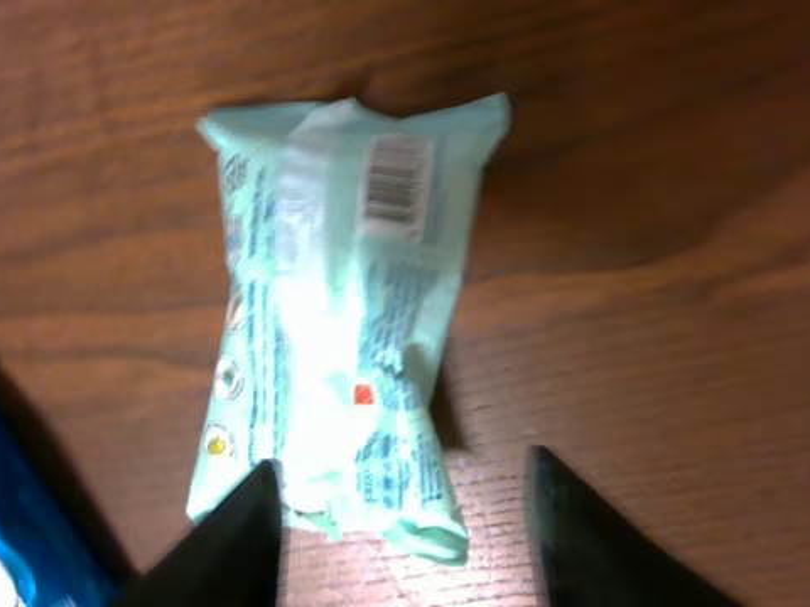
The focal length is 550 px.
So is the blue Oreo pack near <0, 555> left of the fingers, or right of them?
Answer: Left
how far do the fingers have to go forward to get to the blue Oreo pack near <0, 555>
Answer: 4.5 centimetres
How far away from the fingertips is the pale green pack near <350, 182>?
Answer: 7.6 centimetres
